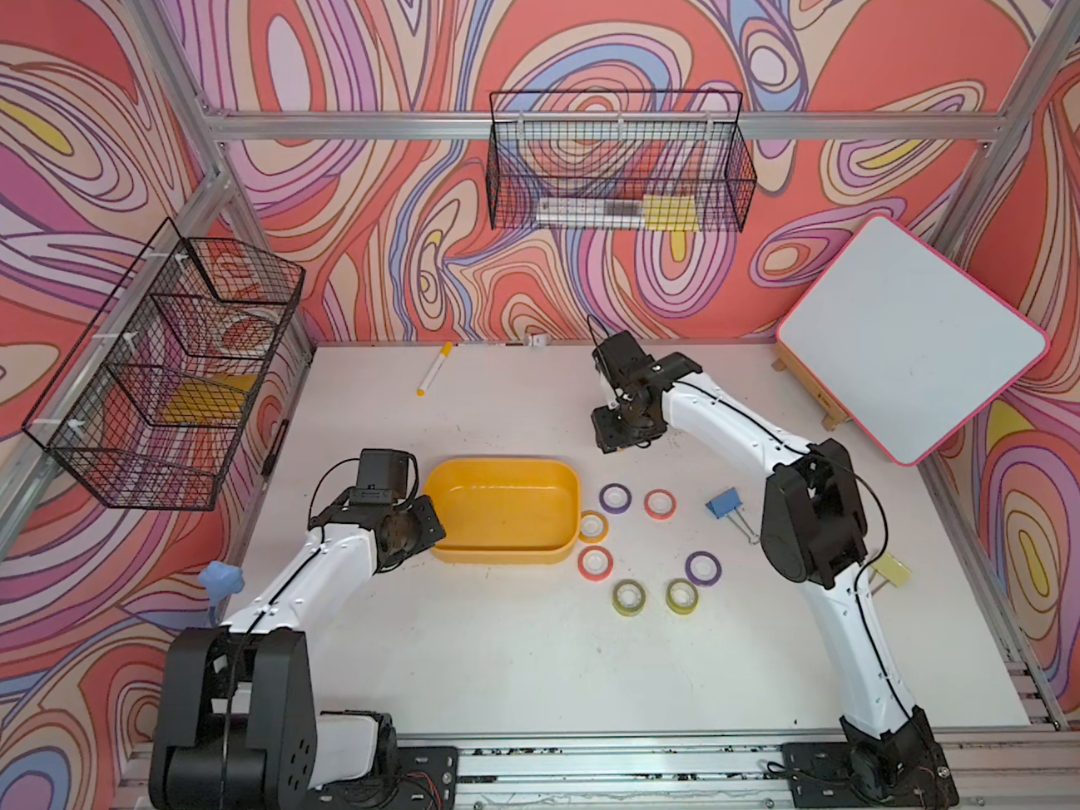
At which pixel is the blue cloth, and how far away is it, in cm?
(221, 580), 67.0 cm
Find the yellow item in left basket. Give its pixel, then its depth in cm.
(210, 398), 72.5 cm
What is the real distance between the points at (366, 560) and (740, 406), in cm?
42.8
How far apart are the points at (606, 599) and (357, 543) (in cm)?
42.4
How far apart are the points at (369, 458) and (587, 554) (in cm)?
38.0
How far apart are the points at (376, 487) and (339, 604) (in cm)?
16.9
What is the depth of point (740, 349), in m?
1.226
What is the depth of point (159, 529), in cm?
83.8
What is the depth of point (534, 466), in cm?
98.8
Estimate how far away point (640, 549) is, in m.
0.944
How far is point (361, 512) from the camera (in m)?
0.649
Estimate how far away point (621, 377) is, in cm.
82.8
